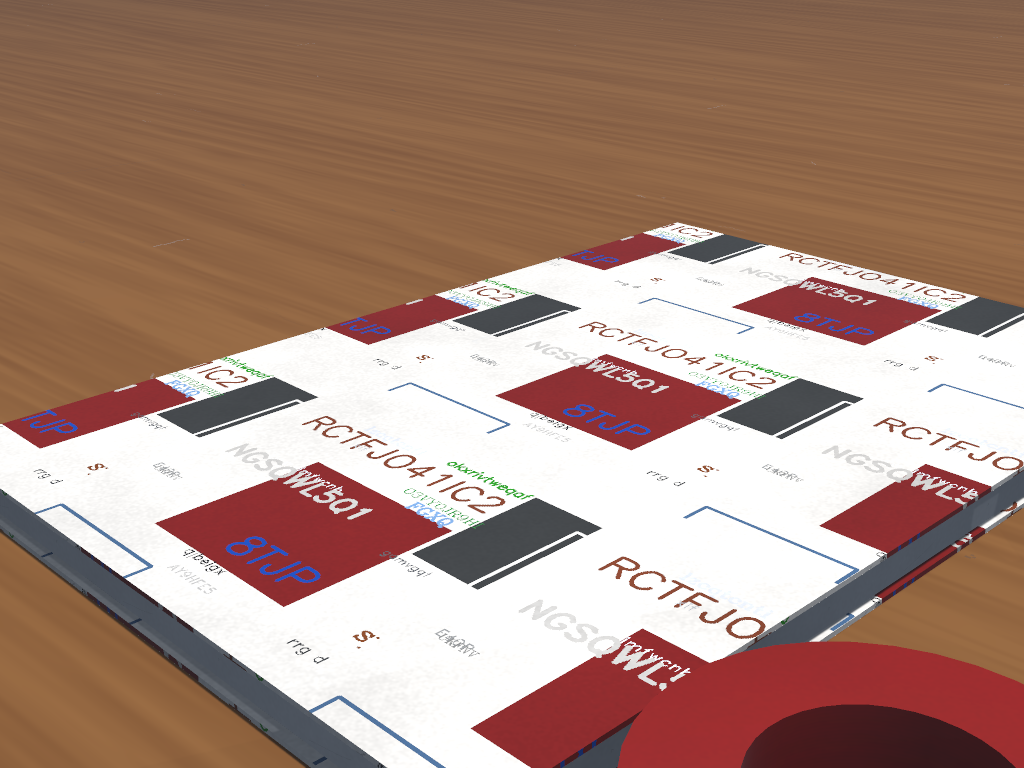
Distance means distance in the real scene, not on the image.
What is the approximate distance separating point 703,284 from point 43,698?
0.659ft

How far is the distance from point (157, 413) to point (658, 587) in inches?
4.53

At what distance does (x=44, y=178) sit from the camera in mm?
493

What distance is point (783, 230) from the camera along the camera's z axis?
0.426m

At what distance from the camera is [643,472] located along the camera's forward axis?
9.68 inches

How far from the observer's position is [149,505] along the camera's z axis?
0.770 feet

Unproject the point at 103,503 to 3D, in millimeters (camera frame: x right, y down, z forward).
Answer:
(-71, 21, 236)

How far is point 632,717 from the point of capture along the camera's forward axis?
0.179 metres

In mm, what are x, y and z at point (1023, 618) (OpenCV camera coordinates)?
(82, 37, 218)

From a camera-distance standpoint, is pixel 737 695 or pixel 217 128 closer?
pixel 737 695

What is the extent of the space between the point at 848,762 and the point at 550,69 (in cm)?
57.8

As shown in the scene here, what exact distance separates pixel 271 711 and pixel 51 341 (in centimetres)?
17.4

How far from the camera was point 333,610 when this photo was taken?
203 mm

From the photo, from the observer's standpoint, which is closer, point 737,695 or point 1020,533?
point 737,695

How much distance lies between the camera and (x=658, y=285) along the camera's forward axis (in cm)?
34.5

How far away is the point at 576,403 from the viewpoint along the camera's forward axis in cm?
27.5

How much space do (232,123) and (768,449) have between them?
38.8 cm

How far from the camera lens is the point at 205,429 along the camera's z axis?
0.264 metres

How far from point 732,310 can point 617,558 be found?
12.5 centimetres

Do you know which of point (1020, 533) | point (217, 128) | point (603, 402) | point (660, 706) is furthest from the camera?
point (217, 128)

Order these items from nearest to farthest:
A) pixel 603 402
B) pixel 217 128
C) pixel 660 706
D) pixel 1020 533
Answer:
1. pixel 660 706
2. pixel 1020 533
3. pixel 603 402
4. pixel 217 128

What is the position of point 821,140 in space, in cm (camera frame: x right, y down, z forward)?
(12.4, -9.7, 54.6)
